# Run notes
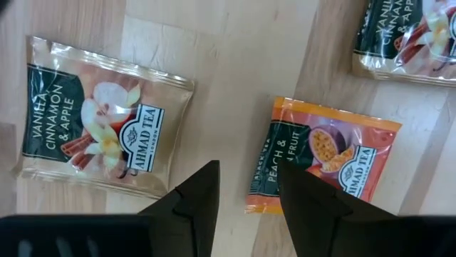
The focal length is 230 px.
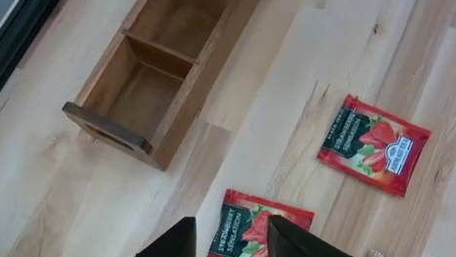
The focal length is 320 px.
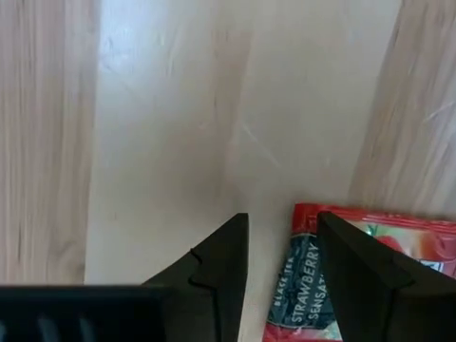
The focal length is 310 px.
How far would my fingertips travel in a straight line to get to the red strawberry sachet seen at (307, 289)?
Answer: 0.030 m.
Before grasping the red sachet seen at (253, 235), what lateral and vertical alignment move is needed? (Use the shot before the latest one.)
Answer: Right by 0.029 m, then down by 0.077 m.
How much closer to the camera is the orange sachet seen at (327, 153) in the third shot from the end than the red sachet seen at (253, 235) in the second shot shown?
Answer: 0.126 m.
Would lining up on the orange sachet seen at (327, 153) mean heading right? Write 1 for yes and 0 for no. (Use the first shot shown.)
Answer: 1
